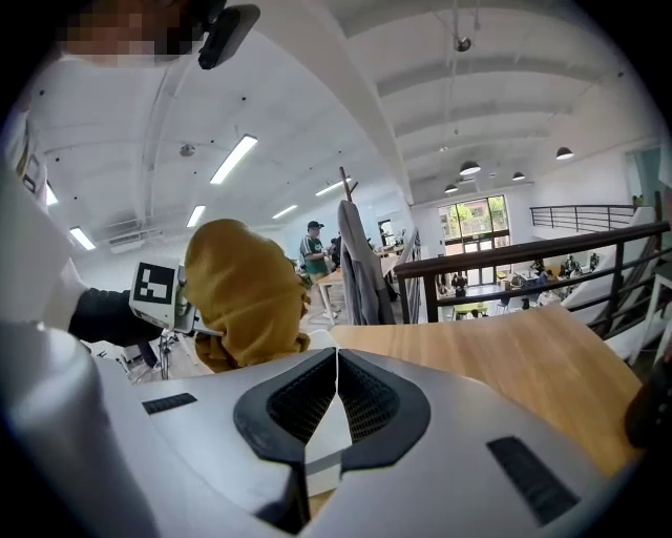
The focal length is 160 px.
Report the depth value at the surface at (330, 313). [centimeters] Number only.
232.4
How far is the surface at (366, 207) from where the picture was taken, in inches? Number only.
212.8
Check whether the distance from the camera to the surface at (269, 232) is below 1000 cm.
yes
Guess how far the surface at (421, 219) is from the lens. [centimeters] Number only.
572.2
